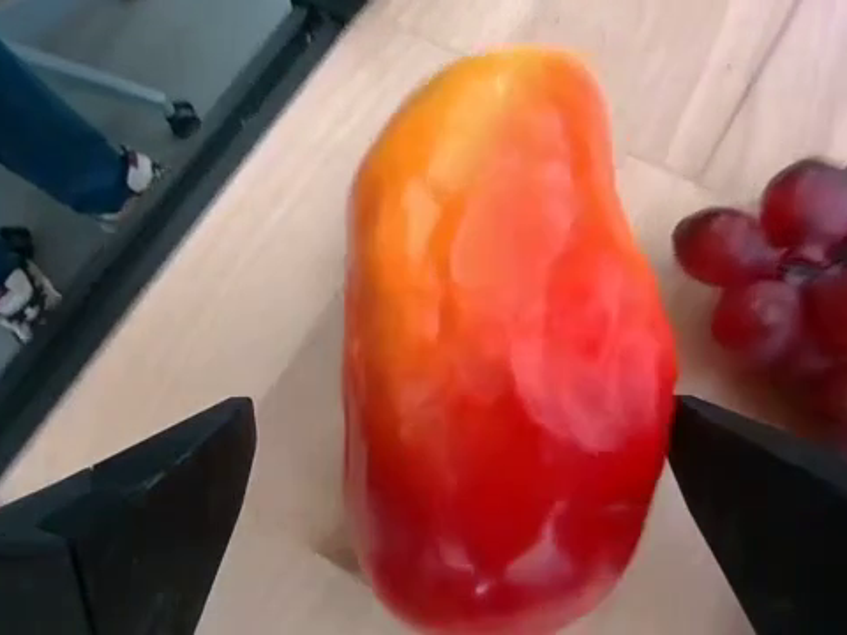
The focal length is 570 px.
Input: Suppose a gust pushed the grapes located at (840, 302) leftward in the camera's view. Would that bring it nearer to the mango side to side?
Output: Yes.
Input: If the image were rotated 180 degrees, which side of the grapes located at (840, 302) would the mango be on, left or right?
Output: Right.
